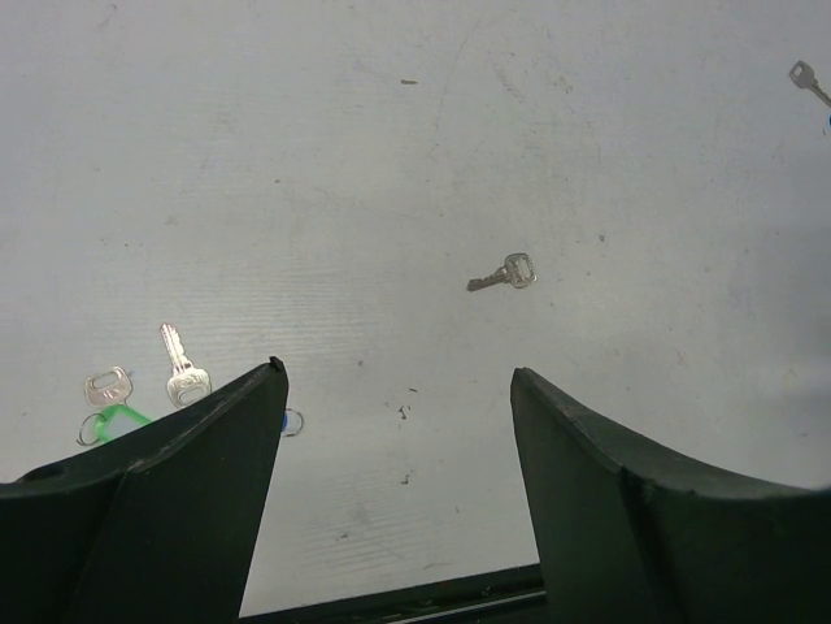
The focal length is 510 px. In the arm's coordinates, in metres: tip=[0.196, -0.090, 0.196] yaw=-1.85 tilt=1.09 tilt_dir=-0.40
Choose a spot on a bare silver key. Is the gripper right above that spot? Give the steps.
Bare silver key: pixel (188, 384)
Spot straight below the gripper: (343, 397)
Gap right in the picture ≈ -0.094 m
Gap up in the picture ≈ 0.007 m
Picture right, in the arm's axes = (cos(yaw), sin(yaw)) = (cos(-1.85), sin(-1.85)) = (-0.276, -0.961)
Picture up, in the arm's axes = (-sin(yaw), cos(yaw)) = (0.961, -0.276)
Move = gap right · picture right + gap up · picture up = -0.094 · (-0.276, -0.961) + 0.007 · (0.961, -0.276) = (0.033, 0.088) m
Target = tip + move = (0.196, -0.090) + (0.033, 0.088) = (0.229, -0.002) m
Length of the move = √(0.033² + 0.088²) = 0.094 m
Lined up (within 0.02 m)? 0.094 ≥ 0.02, so no
